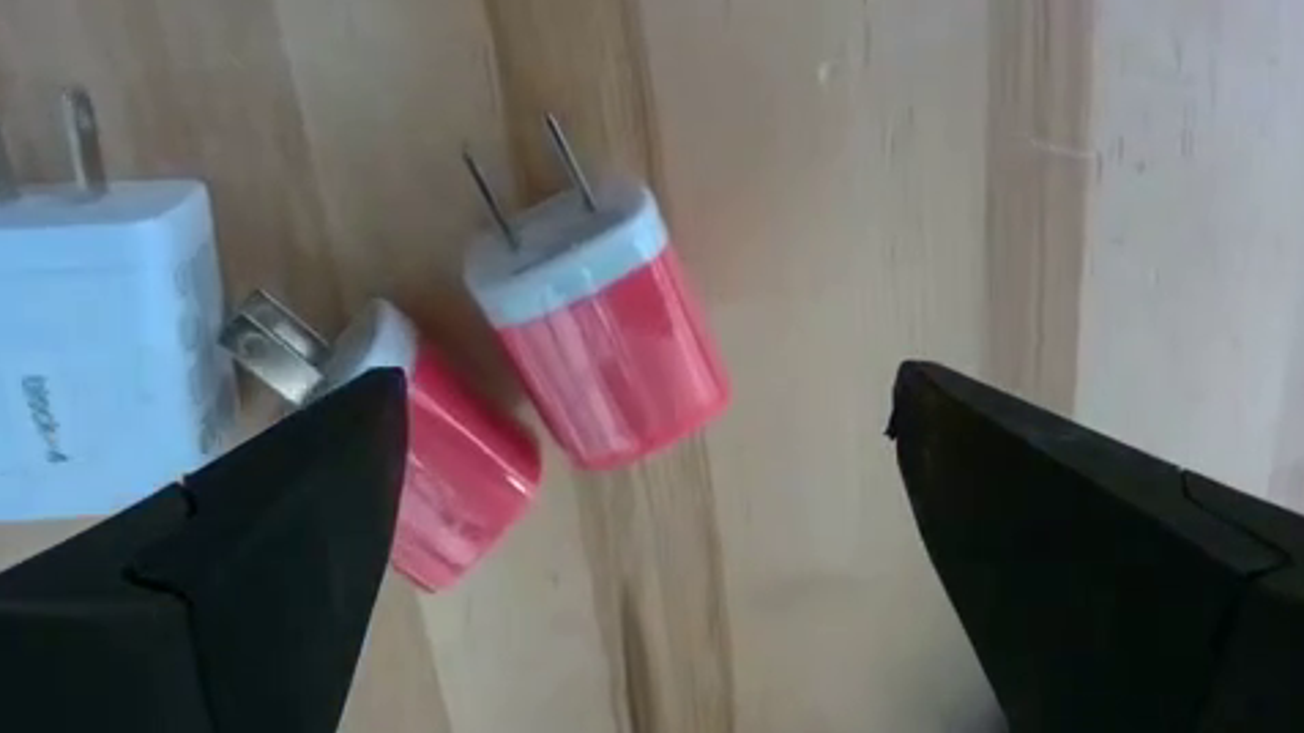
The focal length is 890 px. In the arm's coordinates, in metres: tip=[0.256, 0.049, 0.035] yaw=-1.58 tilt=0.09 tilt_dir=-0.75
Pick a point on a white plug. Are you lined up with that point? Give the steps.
White plug: at (47, 280)
Spot straight below the gripper: (654, 358)
Offset right in the image ≈ -0.083 m
Offset up in the image ≈ 0.012 m
Image right, in the arm's axes = (cos(yaw), sin(yaw)) = (cos(-1.58), sin(-1.58)) = (-0.009, -1.000)
Image up, in the arm's axes = (-sin(yaw), cos(yaw)) = (1.000, -0.009)
Move = offset right × image right + offset up × image up = -0.083 × (-0.009, -1.000) + 0.012 × (1.000, -0.009) = (0.013, 0.083) m
Goal = tip + move = (0.256, 0.049) + (0.013, 0.083) = (0.269, 0.132) m
Distance to move = √(0.013² + 0.083²) = 0.084 m
Lined up (within 0.02 m)? 0.084 ≥ 0.02, so no
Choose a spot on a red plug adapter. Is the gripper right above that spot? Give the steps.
Red plug adapter: at (575, 280)
Spot straight below the gripper: (654, 358)
Offset right in the image ≈ -0.011 m
Offset up in the image ≈ 0.012 m
Image right, in the arm's axes = (cos(yaw), sin(yaw)) = (cos(-1.58), sin(-1.58)) = (-0.009, -1.000)
Image up, in the arm's axes = (-sin(yaw), cos(yaw)) = (1.000, -0.009)
Move = offset right × image right + offset up × image up = -0.011 × (-0.009, -1.000) + 0.012 × (1.000, -0.009) = (0.012, 0.011) m
Goal = tip + move = (0.256, 0.049) + (0.012, 0.011) = (0.268, 0.060) m
Distance to move = √(0.012² + 0.011²) = 0.016 m
Lined up (within 0.02 m)? 0.016 < 0.02, so yes
